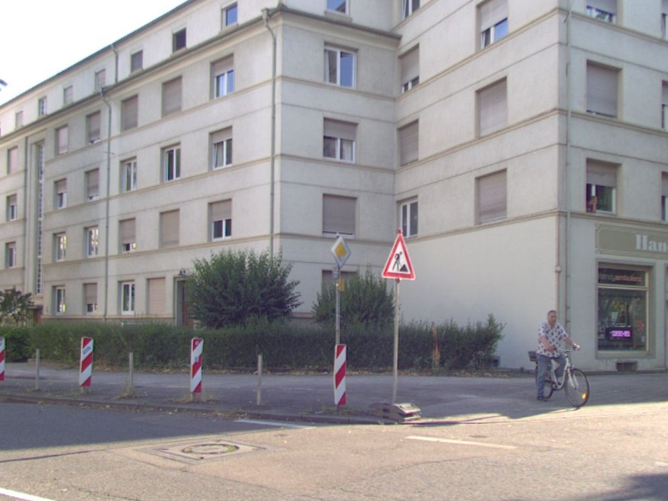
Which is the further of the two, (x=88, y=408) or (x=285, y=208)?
(x=285, y=208)

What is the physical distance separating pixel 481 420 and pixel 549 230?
36.5 ft

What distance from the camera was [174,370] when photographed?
19.6 meters

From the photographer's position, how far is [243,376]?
61.4 feet

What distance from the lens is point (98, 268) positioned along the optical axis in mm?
34830

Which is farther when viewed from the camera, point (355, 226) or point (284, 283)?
point (355, 226)

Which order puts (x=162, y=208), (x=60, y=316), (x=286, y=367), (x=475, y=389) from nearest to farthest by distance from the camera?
(x=475, y=389) → (x=286, y=367) → (x=162, y=208) → (x=60, y=316)

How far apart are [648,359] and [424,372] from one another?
8303mm

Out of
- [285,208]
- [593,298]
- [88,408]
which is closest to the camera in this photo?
[88,408]

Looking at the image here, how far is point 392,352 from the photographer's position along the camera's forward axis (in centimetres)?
1858

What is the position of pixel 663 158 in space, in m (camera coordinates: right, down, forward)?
(10.98, -2.97, 22.67)

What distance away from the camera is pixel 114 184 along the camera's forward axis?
34.3m

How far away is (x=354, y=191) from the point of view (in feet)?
90.1

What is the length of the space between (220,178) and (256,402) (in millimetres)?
17120

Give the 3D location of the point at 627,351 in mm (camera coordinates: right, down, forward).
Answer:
(9394, 3164, 21280)

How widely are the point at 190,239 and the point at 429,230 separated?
35.4ft

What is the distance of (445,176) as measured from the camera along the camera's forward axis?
25.2 meters

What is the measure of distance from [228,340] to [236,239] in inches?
345

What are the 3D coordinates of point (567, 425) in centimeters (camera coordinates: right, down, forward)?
(351, 256, 991)

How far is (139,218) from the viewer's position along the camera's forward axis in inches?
1279

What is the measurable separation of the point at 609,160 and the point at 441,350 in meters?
8.33

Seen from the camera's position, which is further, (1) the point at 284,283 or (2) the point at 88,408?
(1) the point at 284,283

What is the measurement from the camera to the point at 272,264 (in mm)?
22052
